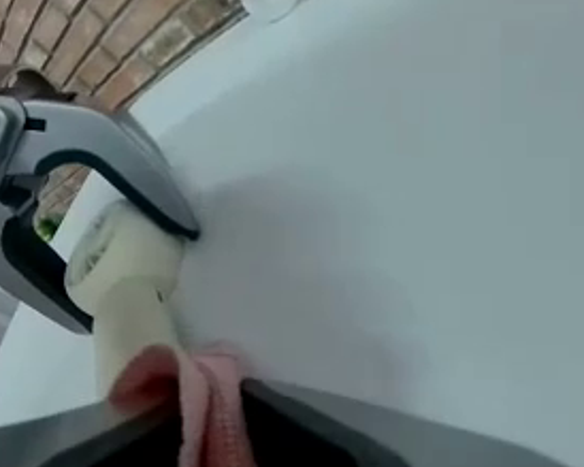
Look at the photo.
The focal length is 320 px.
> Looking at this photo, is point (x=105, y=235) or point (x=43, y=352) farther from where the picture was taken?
Looks like point (x=43, y=352).
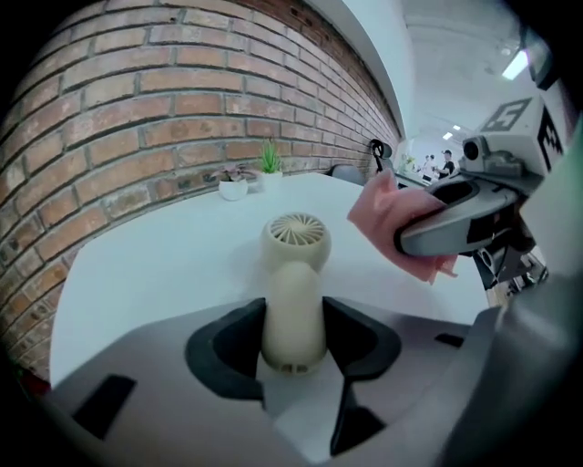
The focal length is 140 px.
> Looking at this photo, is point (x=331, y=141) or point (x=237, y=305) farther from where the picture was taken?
Looks like point (x=331, y=141).
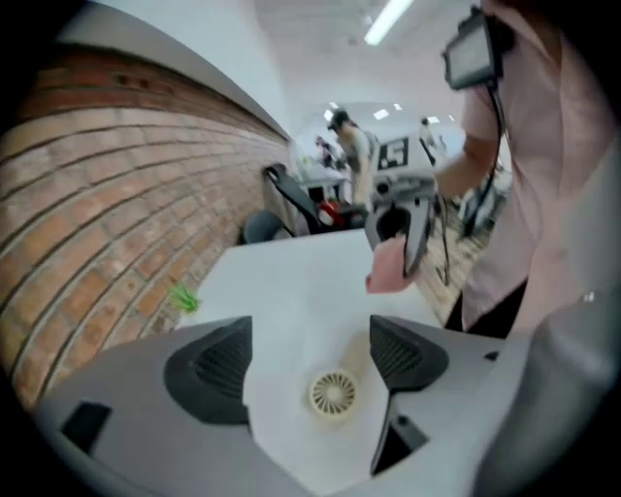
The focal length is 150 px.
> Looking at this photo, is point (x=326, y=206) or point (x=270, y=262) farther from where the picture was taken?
Looks like point (x=326, y=206).
